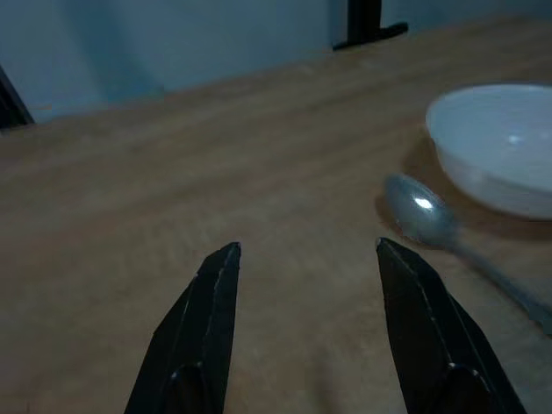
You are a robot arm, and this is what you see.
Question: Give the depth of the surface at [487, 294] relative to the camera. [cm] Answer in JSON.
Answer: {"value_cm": 20.2}

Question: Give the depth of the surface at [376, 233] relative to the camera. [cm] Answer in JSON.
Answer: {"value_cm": 24.9}

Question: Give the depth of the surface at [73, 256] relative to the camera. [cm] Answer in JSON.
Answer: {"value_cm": 26.1}

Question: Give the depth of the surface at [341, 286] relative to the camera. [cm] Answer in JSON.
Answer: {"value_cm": 21.9}

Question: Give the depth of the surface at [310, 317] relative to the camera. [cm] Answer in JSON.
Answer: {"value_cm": 20.4}

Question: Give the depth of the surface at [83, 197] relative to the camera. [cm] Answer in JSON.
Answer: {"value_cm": 31.6}

